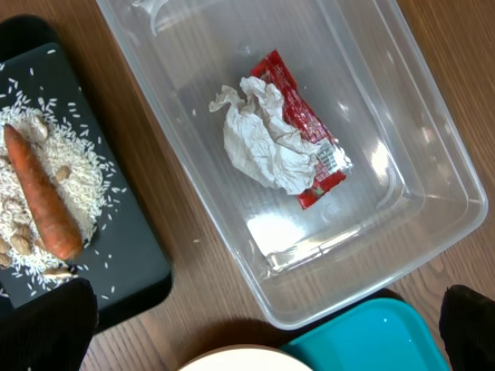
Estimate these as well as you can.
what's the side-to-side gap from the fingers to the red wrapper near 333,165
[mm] 53 to the right
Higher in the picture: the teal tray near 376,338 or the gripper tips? the gripper tips
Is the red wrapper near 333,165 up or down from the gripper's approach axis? down
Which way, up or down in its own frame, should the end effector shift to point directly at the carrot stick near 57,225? down
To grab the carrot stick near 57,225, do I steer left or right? left
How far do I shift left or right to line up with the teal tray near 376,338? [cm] 11.0 to the right
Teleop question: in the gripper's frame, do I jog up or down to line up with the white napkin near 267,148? down
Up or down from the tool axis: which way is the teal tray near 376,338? down
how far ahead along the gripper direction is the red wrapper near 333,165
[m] 0.204
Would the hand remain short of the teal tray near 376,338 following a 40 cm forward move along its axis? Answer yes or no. no
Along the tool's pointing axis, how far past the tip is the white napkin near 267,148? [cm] 20.2
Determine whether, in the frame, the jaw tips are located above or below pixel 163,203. below
